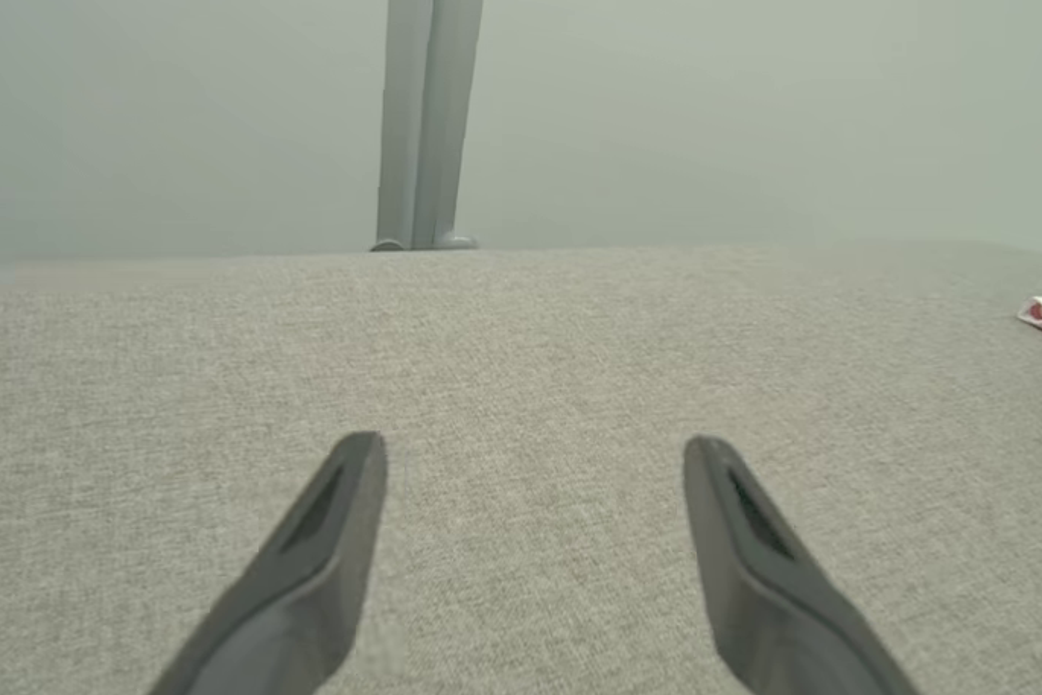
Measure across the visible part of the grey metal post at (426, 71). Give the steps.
Actual span ≈ 6.8 cm
Edges: (387, 70), (472, 74)
Apparent span = √((472 − 387)² + (74 − 70)²) = 85 px
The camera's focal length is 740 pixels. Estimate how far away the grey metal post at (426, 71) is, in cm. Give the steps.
Distance = focal length × actual span ÷ apparent span = 740 × 6.8 ÷ 85 = 59.2 cm
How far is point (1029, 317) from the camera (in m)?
0.38
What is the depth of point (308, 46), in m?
0.53
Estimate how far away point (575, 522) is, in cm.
19.6
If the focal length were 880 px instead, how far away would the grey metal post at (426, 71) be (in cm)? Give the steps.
Distance = focal length × actual span ÷ apparent span = 880 × 6.8 ÷ 85 = 70.4 cm
